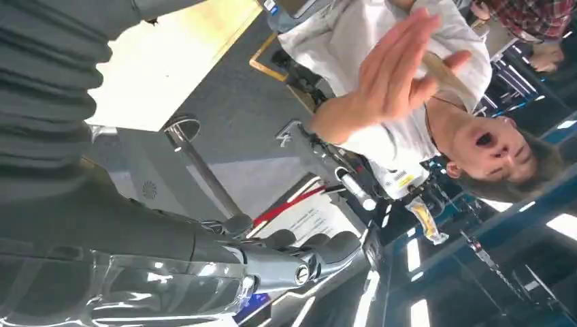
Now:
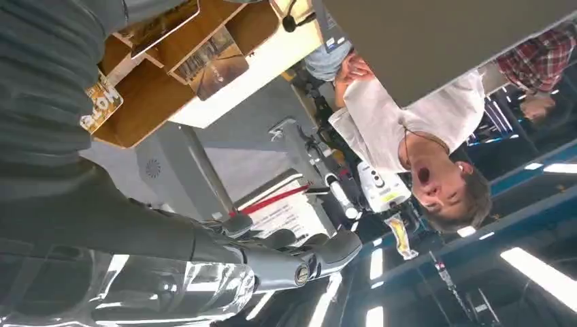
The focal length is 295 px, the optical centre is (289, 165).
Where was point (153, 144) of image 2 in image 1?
[145, 166]
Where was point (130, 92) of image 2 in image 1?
out of view
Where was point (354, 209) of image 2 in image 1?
[372, 200]
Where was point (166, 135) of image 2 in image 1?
[159, 156]
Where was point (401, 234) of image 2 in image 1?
[425, 218]
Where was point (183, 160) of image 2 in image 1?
[180, 177]
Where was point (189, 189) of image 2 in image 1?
[188, 205]
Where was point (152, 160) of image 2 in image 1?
[147, 182]
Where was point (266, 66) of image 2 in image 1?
[199, 45]
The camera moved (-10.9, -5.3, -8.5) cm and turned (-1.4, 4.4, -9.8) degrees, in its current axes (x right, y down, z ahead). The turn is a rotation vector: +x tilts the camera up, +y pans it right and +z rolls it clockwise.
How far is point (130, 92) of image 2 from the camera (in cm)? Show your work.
In image 1: out of view, so can't triangulate
Estimated depth ≈ 28.2 cm
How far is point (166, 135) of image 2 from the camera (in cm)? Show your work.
In image 1: (159, 156)
Lens distortion: small
Corrected for the turn = (159, 156) rotated by (1.4, -4.4, 9.8) degrees = (135, 123)
Disparity in x = 135 - 166 = -31 px
Pixels from centre = 135 - 289 = -154 px
Depth = (focal length * move right - pixels from centre * move ahead) / disparity = (295 * (-10.9) - (-154) * (-8.5)) / (-31) = (-3215.5 - 1309) / (-31) = -4524.5 / (-31) = 146.0 cm
